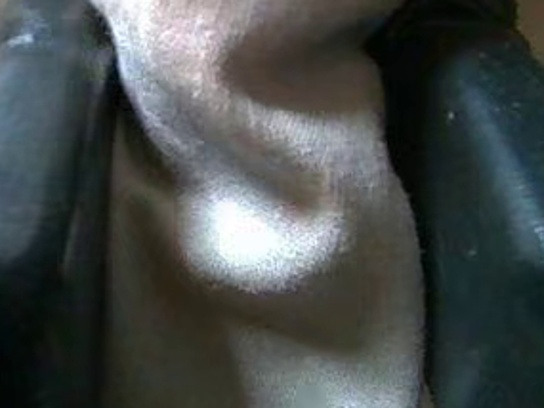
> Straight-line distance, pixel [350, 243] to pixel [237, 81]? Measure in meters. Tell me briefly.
The segment joining pixel [350, 243] and pixel [237, 81] has a length of 0.017 meters.
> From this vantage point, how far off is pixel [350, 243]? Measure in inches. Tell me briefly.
Along the camera's viewing axis, pixel [350, 243] is 2.6 inches out.
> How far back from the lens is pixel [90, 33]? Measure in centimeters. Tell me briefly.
Pixel [90, 33] sits 6.6 centimeters from the camera.
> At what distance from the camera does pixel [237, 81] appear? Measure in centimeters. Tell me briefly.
In this image, the depth of pixel [237, 81] is roughly 6.3 centimeters.
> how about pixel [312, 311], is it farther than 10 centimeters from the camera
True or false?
False.
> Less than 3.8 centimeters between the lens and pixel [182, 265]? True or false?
False.
